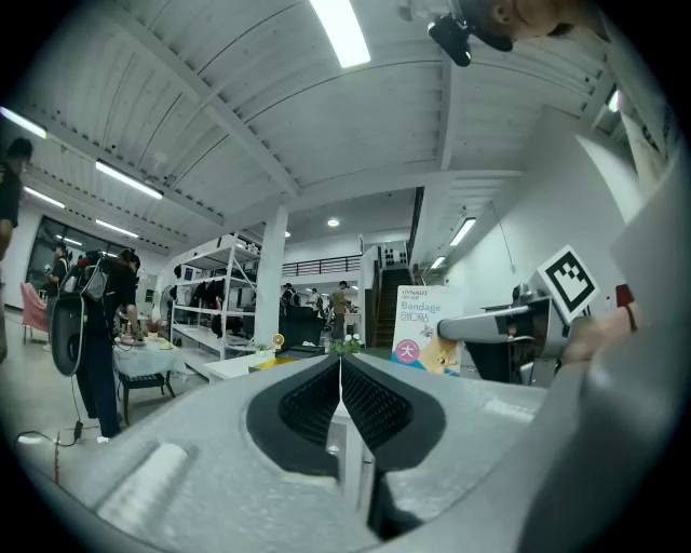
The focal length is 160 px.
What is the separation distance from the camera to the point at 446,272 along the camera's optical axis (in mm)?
5223

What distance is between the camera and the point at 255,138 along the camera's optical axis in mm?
1377

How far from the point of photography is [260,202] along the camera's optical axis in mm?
2562

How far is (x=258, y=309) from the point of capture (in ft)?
6.511

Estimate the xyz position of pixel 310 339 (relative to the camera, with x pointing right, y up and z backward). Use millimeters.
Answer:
(-357, -749, -1757)

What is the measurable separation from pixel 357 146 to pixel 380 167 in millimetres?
448

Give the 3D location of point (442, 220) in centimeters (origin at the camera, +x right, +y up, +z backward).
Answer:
(211.6, 112.0, -304.1)

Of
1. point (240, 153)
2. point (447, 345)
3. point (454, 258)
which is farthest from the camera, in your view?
point (454, 258)

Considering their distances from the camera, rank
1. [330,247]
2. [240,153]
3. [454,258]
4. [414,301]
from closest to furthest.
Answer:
[414,301]
[240,153]
[454,258]
[330,247]

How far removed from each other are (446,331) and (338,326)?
425.0 centimetres

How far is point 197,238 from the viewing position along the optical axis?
3.349 meters

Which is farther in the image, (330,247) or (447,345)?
(330,247)

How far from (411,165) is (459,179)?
87.7cm

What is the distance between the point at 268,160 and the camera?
162.2 cm

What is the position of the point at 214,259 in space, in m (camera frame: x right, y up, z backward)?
(-2.112, 0.232, -2.297)

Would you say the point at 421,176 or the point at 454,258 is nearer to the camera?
the point at 421,176

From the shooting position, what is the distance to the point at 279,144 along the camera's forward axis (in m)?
1.540

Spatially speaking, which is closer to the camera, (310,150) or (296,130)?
(296,130)

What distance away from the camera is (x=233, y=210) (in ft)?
8.819

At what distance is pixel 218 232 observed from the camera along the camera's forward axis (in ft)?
9.965

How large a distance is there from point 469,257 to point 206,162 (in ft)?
18.080

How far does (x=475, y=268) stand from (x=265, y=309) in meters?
4.341

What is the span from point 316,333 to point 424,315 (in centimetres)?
176.5
